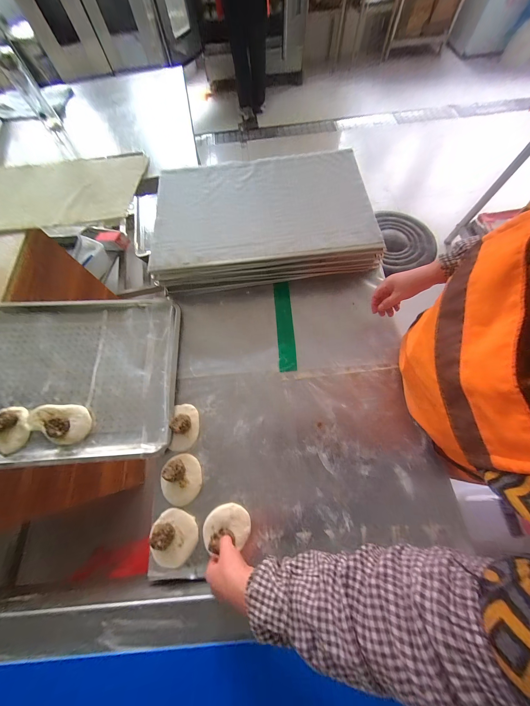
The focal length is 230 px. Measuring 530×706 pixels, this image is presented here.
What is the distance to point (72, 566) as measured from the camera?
1.031m

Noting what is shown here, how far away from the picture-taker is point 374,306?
1.729 ft

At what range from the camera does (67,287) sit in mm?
894

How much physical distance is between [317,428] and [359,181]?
2.343 feet

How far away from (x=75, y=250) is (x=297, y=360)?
164.2 centimetres

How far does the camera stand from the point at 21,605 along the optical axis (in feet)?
1.359

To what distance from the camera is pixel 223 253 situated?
0.588m

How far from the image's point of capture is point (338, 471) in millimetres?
476

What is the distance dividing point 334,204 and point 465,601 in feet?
2.530

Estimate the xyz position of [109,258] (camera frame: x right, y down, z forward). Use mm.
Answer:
(-970, -592, 1431)

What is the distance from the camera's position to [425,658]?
0.179m

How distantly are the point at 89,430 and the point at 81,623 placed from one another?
12.58 inches

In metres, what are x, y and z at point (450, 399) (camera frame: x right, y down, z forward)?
(0.195, 0.049, 0.241)

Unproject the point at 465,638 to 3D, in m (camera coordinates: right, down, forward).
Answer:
(0.144, 0.205, 0.164)

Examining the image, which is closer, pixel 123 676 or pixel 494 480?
pixel 494 480

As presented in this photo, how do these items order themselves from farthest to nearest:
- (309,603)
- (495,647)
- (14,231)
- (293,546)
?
(14,231)
(293,546)
(309,603)
(495,647)

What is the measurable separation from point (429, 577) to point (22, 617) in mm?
643

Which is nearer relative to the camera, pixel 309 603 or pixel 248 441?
pixel 309 603

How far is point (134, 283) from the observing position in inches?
64.42

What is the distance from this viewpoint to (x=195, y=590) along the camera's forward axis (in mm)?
402

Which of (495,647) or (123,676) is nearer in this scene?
(495,647)

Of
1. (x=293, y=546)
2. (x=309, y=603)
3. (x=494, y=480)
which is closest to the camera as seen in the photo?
(x=494, y=480)

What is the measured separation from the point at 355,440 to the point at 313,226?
1.804 ft
